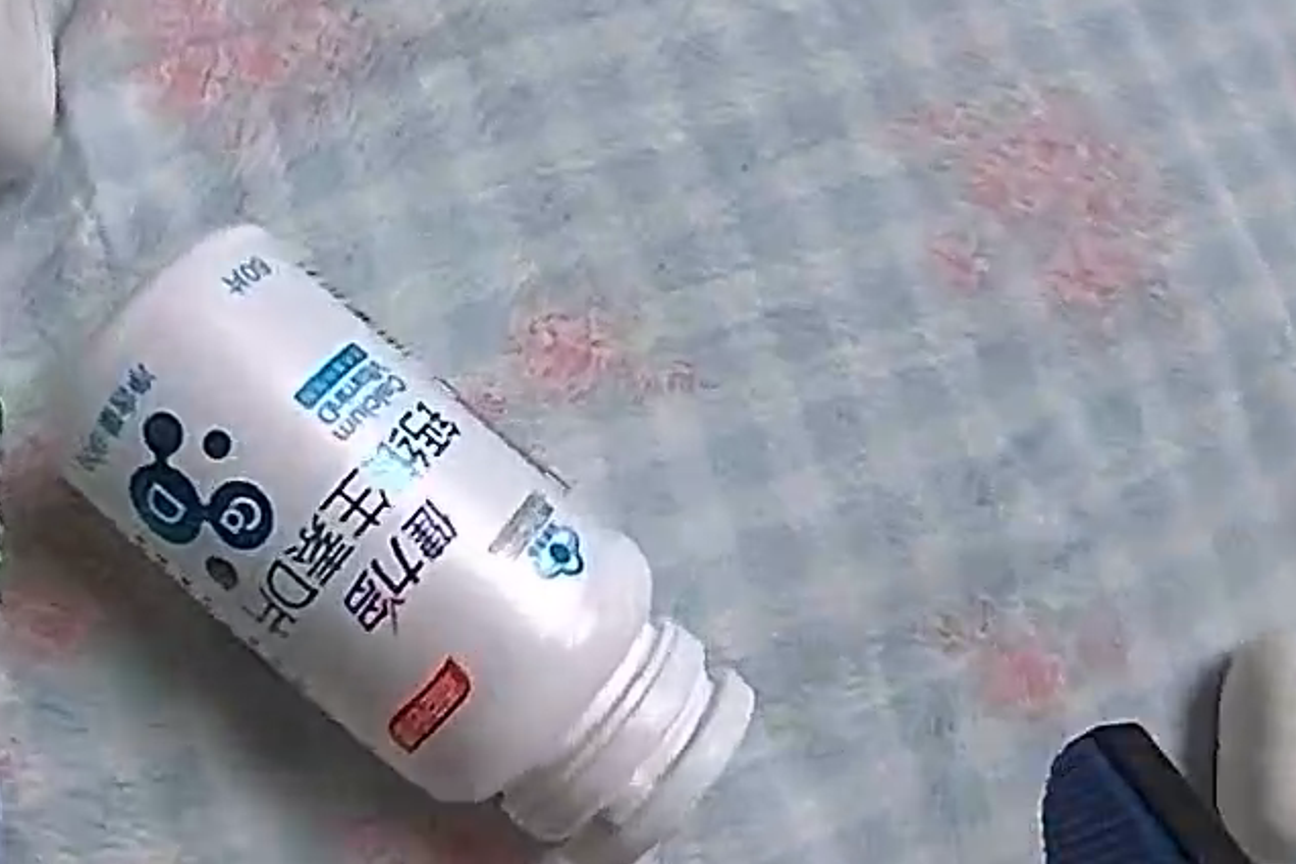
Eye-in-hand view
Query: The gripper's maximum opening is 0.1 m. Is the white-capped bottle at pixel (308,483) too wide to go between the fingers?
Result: no
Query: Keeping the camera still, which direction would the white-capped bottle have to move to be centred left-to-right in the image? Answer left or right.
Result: right
